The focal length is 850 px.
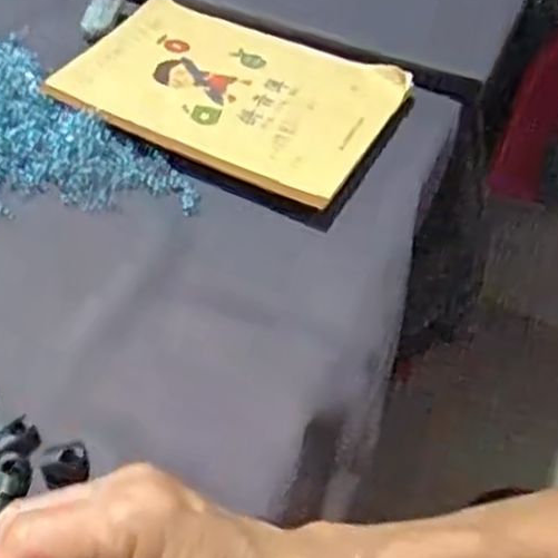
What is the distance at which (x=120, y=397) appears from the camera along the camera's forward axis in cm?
47.8

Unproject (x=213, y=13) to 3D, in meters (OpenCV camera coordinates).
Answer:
(-0.050, -0.201, 0.624)

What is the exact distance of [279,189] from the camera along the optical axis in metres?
0.50

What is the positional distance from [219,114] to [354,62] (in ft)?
0.36

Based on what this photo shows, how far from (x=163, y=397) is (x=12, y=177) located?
162 mm

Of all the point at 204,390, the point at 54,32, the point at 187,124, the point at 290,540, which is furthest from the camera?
the point at 54,32

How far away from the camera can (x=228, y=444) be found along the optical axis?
1.575 feet

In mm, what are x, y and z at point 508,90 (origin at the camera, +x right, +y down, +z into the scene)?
(213, -177, 791)

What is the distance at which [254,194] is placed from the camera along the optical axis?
50.4cm

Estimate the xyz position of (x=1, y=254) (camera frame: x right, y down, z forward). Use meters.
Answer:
(-0.159, -0.014, 0.476)

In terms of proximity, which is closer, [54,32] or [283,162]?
[283,162]

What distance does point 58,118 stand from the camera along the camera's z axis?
525mm

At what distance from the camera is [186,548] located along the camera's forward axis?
279 millimetres

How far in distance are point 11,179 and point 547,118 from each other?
53.5 centimetres

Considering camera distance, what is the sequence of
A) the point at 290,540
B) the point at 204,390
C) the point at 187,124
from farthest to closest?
the point at 187,124 > the point at 204,390 > the point at 290,540

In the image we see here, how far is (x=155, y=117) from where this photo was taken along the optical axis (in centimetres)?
53.2

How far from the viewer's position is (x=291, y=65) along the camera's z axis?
583 millimetres

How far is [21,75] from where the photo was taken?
544mm

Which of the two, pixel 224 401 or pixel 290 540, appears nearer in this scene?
pixel 290 540

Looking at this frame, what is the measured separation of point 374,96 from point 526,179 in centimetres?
38.2

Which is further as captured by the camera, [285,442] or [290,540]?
[285,442]

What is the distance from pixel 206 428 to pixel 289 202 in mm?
137

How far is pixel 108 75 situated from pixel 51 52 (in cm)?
17.8
